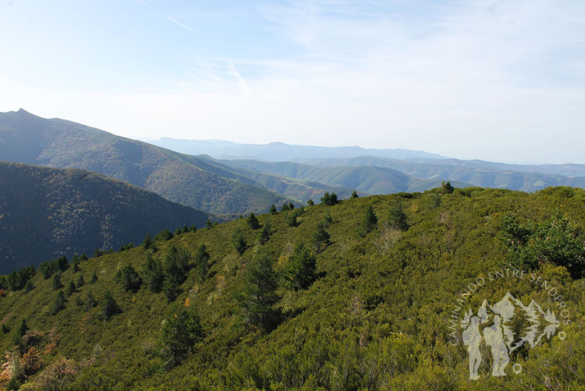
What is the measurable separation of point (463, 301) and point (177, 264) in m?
31.9

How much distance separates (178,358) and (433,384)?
43.9 feet

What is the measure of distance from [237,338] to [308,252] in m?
7.67

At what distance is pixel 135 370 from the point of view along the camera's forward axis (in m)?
15.5

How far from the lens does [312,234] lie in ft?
89.8

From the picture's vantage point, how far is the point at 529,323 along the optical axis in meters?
7.20

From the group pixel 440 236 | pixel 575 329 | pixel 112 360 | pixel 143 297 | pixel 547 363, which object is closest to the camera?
pixel 547 363

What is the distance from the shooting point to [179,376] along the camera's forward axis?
38.7 ft

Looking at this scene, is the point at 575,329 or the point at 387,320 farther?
the point at 387,320

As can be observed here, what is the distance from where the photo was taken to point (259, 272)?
48.8ft

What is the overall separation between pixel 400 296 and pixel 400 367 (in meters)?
5.16

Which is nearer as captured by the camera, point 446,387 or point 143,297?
point 446,387

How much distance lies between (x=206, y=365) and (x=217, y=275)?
17018 millimetres

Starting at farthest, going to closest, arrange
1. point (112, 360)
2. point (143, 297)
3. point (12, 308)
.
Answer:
1. point (12, 308)
2. point (143, 297)
3. point (112, 360)

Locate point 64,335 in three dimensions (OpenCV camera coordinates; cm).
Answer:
(-2695, 1650, 2864)

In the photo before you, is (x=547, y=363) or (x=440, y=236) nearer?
(x=547, y=363)

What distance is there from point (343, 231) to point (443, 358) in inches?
777

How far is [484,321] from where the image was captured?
7.76 metres

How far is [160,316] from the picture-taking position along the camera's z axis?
2545 centimetres

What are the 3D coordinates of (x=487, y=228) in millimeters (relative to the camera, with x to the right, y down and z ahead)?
(11631, 1969, 14453)

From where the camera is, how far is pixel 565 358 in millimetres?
5328

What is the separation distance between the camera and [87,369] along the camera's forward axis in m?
19.0

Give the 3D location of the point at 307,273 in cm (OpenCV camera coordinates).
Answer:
(108, 568, 1770)
